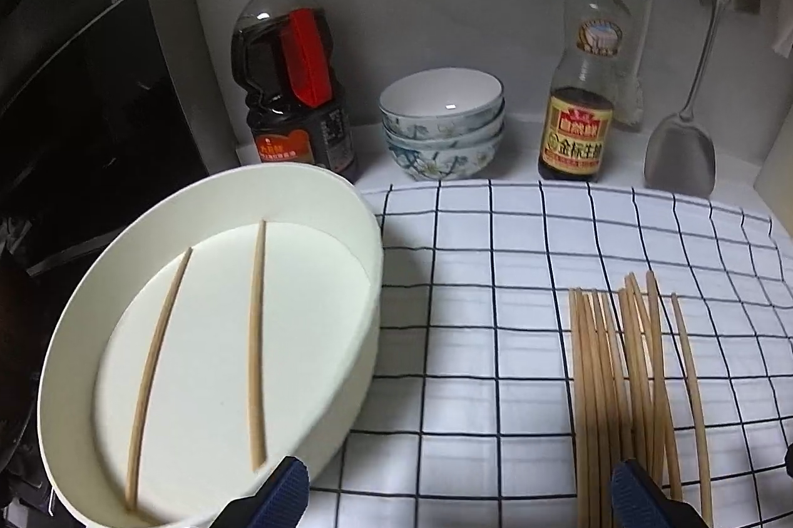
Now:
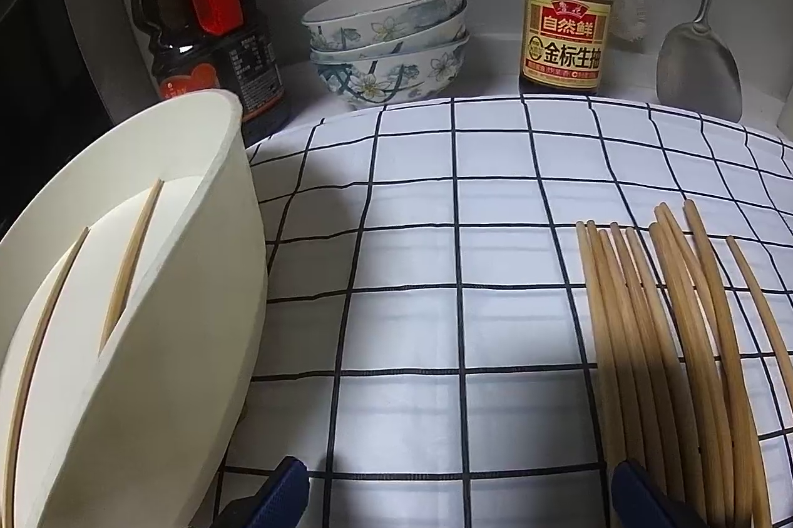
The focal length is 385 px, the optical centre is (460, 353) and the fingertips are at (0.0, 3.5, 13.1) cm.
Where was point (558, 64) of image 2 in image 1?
[569, 155]
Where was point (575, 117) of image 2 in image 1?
[577, 202]
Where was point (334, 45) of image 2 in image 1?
[407, 134]
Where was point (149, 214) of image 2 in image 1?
[262, 249]
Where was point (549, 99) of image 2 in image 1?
[559, 187]
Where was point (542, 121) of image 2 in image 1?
[553, 206]
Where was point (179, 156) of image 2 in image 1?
[292, 210]
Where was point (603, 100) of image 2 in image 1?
[599, 187]
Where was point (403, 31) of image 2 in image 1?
[459, 132]
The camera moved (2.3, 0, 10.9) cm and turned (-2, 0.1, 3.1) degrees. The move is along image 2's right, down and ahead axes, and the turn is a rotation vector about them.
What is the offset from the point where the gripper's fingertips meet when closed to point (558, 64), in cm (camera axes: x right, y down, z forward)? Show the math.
Same point in image 1: (569, 155)
Lens distortion: too large to triangulate
Estimated depth ≈ 21.4 cm
Right of the camera ≈ 7.1 cm
Down from the camera ≈ -21.0 cm
Offset = (right, down, depth) - fingertips = (7.1, -21.0, 21.4) - (0.0, 3.5, 13.1) = (7.1, -24.5, 8.3) cm
Is that point where the fingertips would close? no
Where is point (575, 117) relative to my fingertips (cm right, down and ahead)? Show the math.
Same point in image 1: (577, 202)
Lens distortion: too large to triangulate
Estimated depth ≈ 21.0 cm
Right of the camera ≈ 7.5 cm
Down from the camera ≈ -15.6 cm
Offset = (right, down, depth) - fingertips = (7.5, -15.6, 21.0) - (0.0, 3.5, 13.1) = (7.5, -19.1, 7.9) cm
Is that point where the fingertips would close? no
